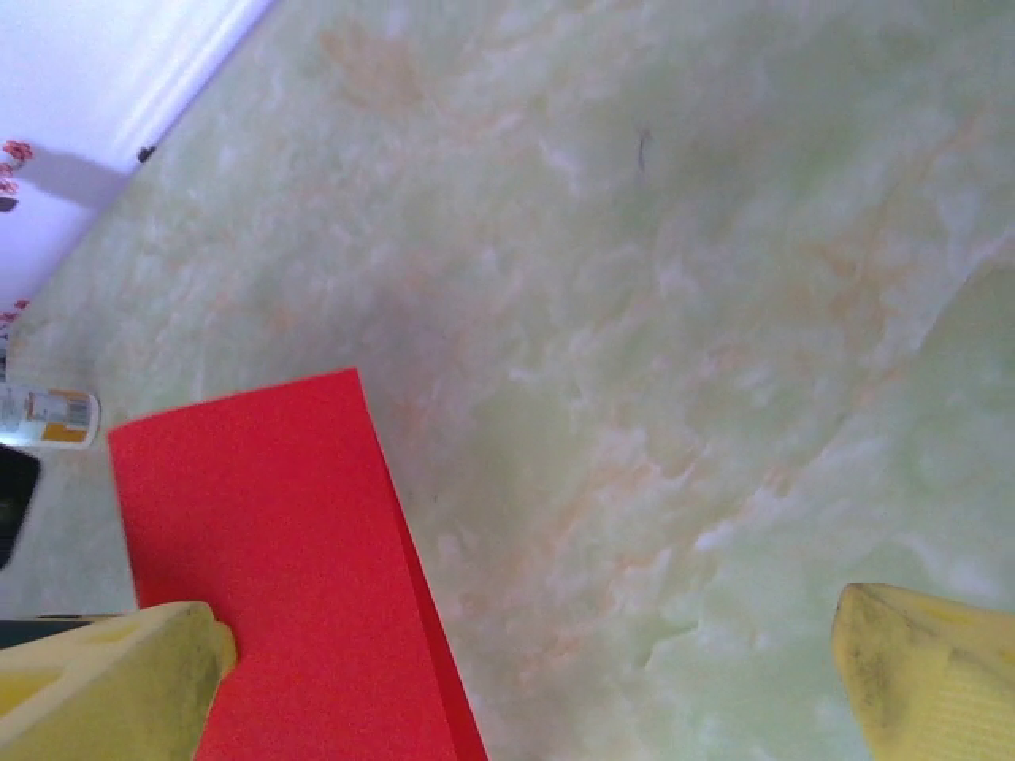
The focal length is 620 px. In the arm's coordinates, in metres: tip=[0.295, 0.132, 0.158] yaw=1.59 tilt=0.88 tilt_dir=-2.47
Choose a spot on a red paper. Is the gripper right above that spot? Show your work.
Red paper: at (259, 503)
Going straight down, the gripper lands at: (780, 560)
Offset right in the image: about -0.135 m
Offset up in the image: about 0.022 m
Image right, in the arm's axes = (cos(yaw), sin(yaw)) = (cos(1.59), sin(1.59)) = (-0.019, 1.000)
Image up, in the arm's axes = (-sin(yaw), cos(yaw)) = (-1.000, -0.019)
Move = offset right * image right + offset up * image up = -0.135 * (-0.019, 1.000) + 0.022 * (-1.000, -0.019) = (-0.019, -0.135) m
Goal = tip + move = (0.295, 0.132) + (-0.019, -0.135) = (0.276, -0.003) m
Length of the move = sqrt((-0.019)^2 + (-0.135)^2) = 0.136 m
Lined up (within 0.02 m)? 0.136 >= 0.02, so no
